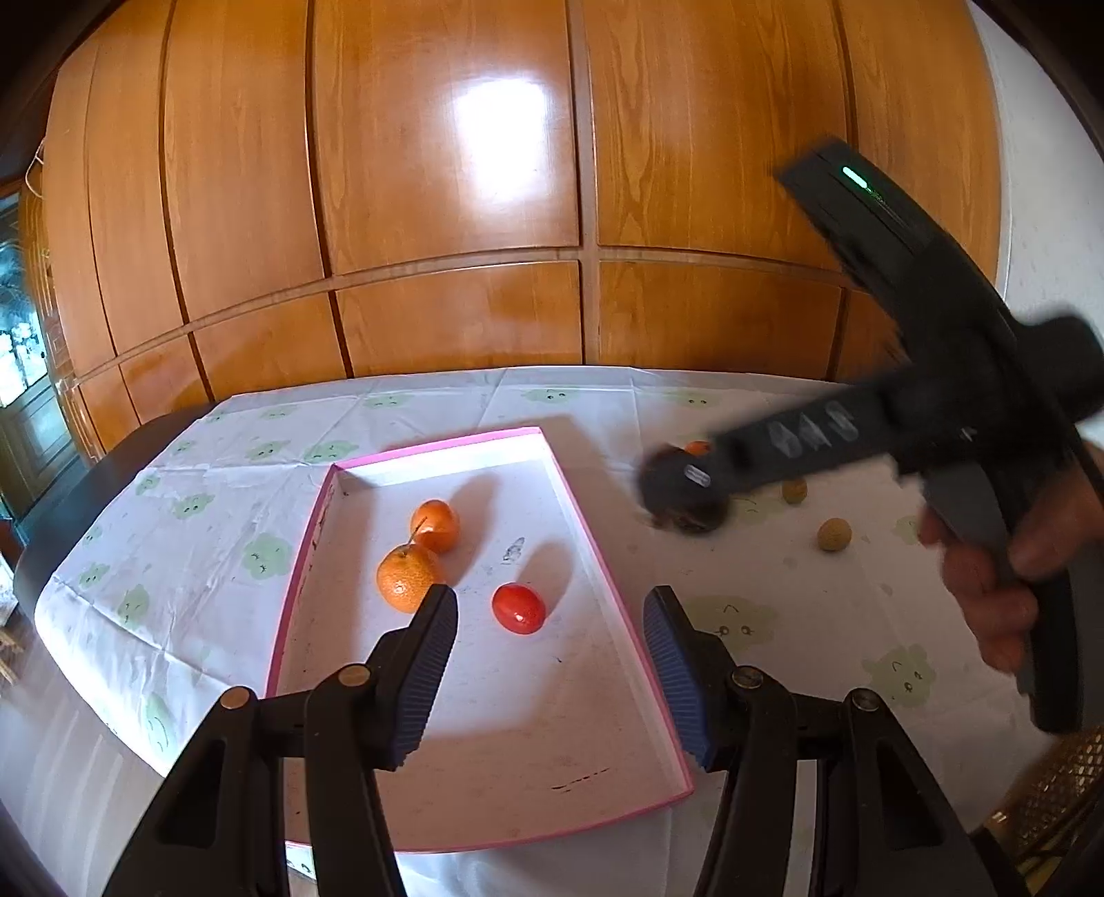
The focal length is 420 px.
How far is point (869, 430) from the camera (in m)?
0.07
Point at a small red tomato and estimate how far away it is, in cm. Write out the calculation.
Location: (519, 608)
Endpoints: (493, 596), (544, 621)
Size in the image = √((544 − 493)² + (621 − 596)²) = 57 px
Real size ≈ 3.0 cm
Distance from the camera = focal length × real size ÷ size in the image = 420 × 3.0 ÷ 57 = 22.1 cm
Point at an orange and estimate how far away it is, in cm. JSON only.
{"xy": [408, 571], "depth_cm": 22.1}
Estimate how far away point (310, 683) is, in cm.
19.2
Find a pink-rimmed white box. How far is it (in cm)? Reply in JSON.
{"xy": [550, 733], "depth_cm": 17.5}
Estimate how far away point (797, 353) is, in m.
0.53
